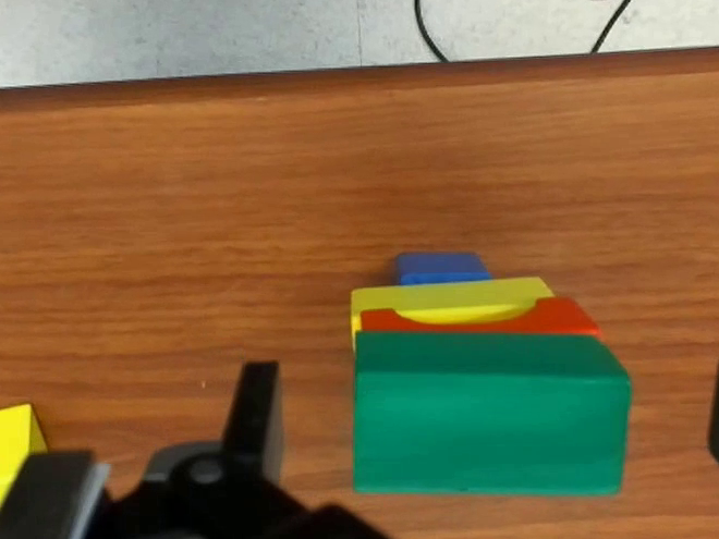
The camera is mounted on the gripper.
Along the viewing direction, how far away is the green block at column 489, row 408, in m?

0.182 metres

How long is the green block at column 489, row 408 in actual size, in m?

0.062 metres

Hey, how wide's the green block at column 489, row 408, in m?

0.038 metres

